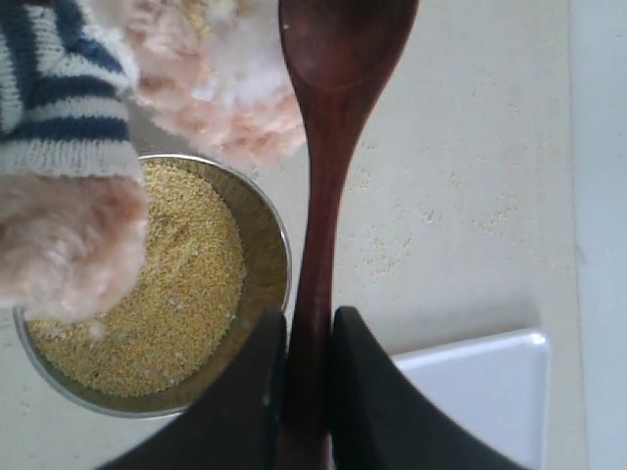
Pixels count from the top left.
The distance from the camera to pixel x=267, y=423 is 2.8 inches.
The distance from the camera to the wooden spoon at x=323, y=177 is 4.3 inches.
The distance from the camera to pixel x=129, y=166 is 6.6 inches.
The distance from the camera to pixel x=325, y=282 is 4.1 inches.
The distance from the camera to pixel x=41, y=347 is 8.9 inches.
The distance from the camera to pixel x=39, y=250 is 5.7 inches.
